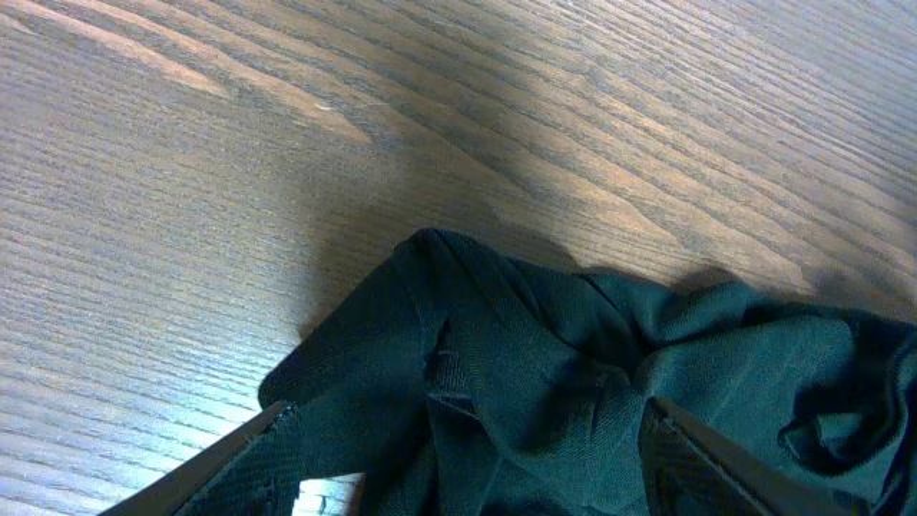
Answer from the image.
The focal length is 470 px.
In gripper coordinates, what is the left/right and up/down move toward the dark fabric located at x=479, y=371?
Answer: right: 0.8 cm and down: 5.0 cm
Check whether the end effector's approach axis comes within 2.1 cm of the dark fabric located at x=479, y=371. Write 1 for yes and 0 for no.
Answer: 0
